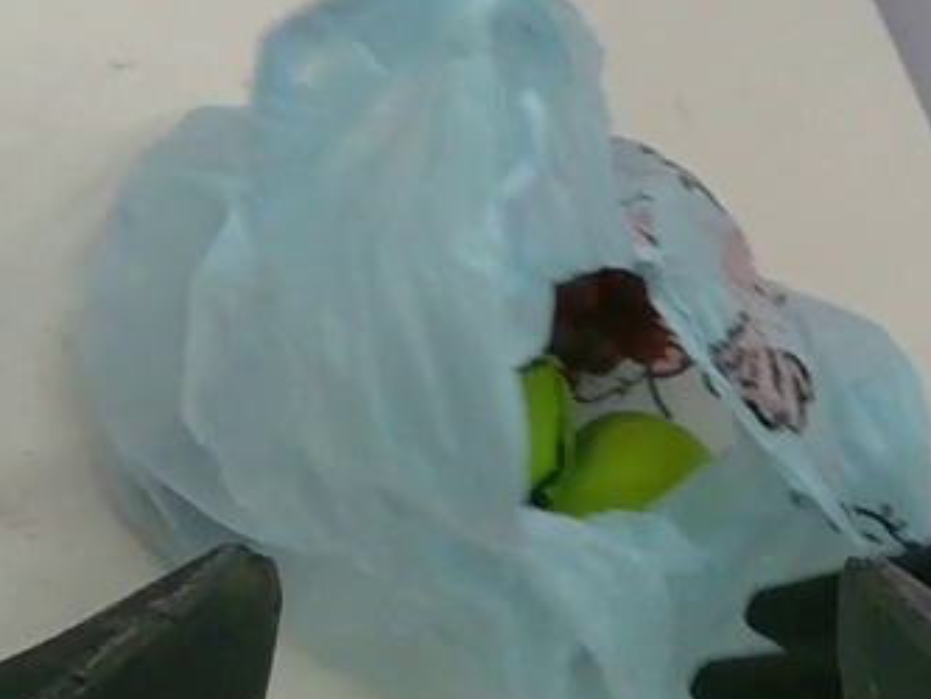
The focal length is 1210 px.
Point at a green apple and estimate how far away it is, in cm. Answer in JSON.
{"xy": [636, 448], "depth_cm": 38.9}
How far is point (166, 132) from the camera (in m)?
0.453
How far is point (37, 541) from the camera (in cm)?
38.1
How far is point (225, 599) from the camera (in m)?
0.130
